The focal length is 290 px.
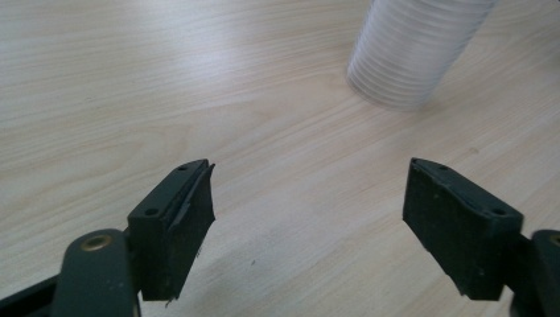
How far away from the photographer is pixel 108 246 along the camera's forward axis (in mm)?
63

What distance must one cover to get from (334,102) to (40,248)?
0.19 m

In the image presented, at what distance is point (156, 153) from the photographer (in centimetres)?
16.4

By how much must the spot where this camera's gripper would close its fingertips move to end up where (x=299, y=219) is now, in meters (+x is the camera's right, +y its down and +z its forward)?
(0.000, 0.025, 0.039)

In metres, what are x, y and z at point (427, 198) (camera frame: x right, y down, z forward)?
(0.044, 0.012, 0.086)

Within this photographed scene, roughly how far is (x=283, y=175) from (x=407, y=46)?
0.11 meters

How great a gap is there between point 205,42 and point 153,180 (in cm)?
13.2

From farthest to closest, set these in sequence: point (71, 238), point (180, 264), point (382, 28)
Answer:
point (382, 28)
point (71, 238)
point (180, 264)

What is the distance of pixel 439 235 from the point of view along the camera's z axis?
81mm

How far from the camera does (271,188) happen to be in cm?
16.2

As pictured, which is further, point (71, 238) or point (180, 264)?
point (71, 238)

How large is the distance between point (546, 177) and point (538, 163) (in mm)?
12

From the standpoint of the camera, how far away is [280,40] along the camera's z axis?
25.1cm

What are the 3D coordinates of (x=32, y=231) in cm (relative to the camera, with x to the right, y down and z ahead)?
(-11.3, 3.3, 13.0)

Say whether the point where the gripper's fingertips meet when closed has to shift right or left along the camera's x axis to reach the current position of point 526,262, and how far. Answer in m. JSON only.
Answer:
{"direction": "right", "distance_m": 0.044}

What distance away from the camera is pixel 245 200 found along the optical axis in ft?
0.51

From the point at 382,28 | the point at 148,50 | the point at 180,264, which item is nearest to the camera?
the point at 180,264

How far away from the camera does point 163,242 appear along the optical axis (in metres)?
0.07

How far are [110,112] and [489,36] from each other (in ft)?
1.25

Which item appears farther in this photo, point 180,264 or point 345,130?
point 345,130

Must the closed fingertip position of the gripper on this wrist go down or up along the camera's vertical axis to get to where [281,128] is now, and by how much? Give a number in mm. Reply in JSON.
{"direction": "up", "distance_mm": 27}

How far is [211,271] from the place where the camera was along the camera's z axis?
131 mm

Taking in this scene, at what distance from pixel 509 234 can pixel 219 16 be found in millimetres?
266

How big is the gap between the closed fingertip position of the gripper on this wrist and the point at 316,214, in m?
0.05

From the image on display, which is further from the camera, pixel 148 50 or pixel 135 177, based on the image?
pixel 148 50

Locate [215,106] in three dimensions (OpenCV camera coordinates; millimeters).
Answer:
(-43, -35, 193)

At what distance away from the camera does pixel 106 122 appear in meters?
0.17
